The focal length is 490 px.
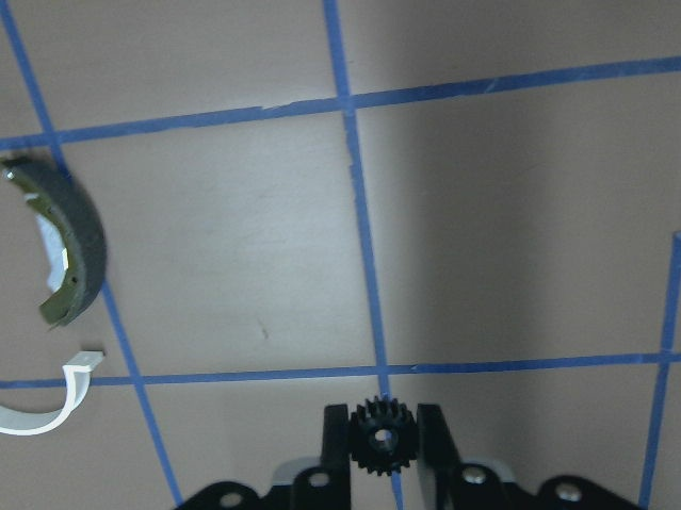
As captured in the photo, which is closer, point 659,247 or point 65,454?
point 659,247

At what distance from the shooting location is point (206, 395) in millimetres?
498

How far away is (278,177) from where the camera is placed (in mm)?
406

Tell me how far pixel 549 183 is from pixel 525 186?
18 millimetres

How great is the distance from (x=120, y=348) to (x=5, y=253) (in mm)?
135

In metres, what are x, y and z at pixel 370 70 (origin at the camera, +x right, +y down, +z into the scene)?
(0.022, -0.136, 0.366)

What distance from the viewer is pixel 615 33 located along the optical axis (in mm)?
341

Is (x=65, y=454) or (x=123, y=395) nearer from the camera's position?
(x=123, y=395)

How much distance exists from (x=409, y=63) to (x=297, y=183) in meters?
0.13

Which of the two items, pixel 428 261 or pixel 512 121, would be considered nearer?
pixel 512 121

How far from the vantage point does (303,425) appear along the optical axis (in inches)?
19.68

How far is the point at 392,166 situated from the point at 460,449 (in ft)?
0.95

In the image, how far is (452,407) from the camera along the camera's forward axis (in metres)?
0.47

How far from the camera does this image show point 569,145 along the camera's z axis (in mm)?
371

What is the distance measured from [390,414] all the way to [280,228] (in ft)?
0.96

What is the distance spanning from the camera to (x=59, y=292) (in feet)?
1.45

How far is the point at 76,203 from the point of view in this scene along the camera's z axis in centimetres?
42.2

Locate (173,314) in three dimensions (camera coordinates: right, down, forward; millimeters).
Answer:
(-157, 56, 466)

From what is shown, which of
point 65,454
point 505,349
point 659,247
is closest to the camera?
point 659,247

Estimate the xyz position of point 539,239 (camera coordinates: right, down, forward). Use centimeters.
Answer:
(16.2, -1.3, 40.1)

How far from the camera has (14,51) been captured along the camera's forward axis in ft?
1.27

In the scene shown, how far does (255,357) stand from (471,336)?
0.668 feet

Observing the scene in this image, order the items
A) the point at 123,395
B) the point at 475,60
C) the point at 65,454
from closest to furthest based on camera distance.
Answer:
1. the point at 475,60
2. the point at 123,395
3. the point at 65,454
